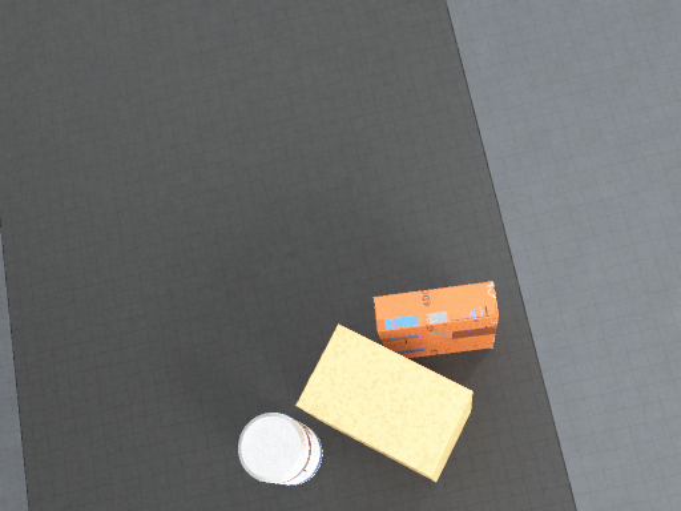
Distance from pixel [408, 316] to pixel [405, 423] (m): 0.098
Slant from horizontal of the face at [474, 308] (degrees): 0
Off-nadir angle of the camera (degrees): 16
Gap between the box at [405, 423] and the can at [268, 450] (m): 0.014
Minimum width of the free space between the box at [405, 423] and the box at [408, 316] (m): 0.011
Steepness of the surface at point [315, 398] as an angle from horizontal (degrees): 0
